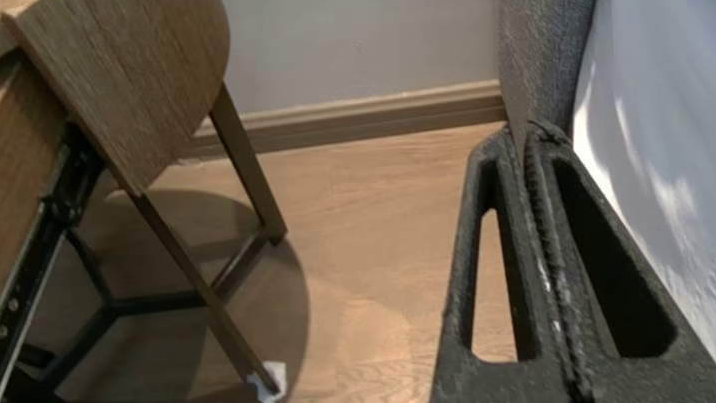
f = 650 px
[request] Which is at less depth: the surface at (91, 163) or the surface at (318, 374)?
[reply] surface at (91, 163)
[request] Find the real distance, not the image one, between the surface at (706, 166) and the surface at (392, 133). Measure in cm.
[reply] 78.5
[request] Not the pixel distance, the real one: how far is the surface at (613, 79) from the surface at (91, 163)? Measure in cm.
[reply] 34.9
